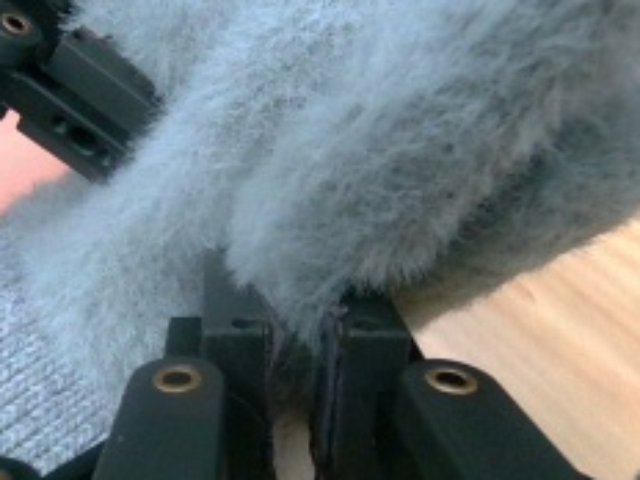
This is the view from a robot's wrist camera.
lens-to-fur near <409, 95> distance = 8 cm
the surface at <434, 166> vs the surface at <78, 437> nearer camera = the surface at <434, 166>
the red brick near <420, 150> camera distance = not found
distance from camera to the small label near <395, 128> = not found
